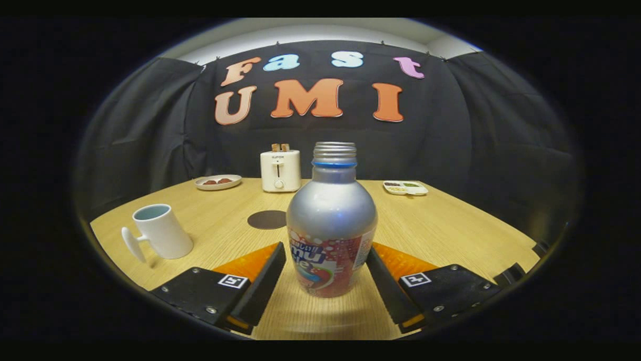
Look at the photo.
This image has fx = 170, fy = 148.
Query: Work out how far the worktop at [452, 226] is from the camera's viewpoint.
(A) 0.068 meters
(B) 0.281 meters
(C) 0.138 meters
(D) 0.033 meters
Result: (B)
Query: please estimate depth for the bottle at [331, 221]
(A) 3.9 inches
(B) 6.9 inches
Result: (A)
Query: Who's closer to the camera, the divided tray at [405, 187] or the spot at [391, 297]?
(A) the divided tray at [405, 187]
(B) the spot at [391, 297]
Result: (B)
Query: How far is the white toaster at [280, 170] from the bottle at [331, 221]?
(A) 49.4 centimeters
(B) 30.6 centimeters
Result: (A)
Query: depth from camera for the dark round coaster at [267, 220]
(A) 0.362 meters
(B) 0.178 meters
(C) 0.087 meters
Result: (A)
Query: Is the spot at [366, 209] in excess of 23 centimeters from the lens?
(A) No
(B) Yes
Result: (A)
